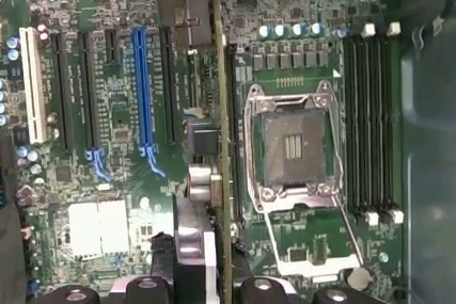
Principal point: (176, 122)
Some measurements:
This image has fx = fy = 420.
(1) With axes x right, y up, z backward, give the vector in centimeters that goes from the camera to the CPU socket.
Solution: (9.5, -3.7, -33.5)
